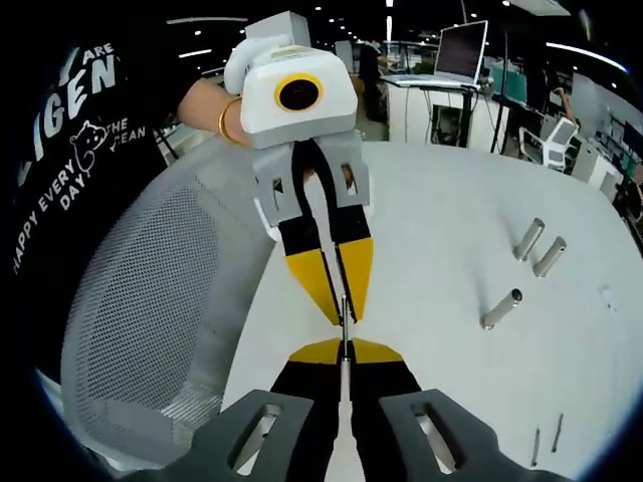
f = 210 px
[request] Work out how far pixel (300, 335) is from the camera's viewpoint. (in cm) Roughly is fine. Just the number.
[reply] 19
[request] Depth of pixel (307, 233) from the viewer? (in cm) Roughly is fine. Just the number.
[reply] 12
[request] What depth does the camera see pixel (256, 354) at? (in cm) Roughly is fine. Just the number.
[reply] 18
[request] Compare pixel (435, 139) with pixel (414, 156): which one is closer to the camera?
[reply] pixel (414, 156)
[request] Depth of pixel (212, 300) from the viewer? (in cm) Roughly is fine. Just the number.
[reply] 24
[request] Could you estimate how far pixel (280, 281) is from the camera? (in cm) Roughly is fine. Just the number.
[reply] 24
[request] Estimate, in the real 3D scene, the distance from pixel (212, 300) to pixel (300, 335). (in cm) Roughly is fine. Just the number.
[reply] 13
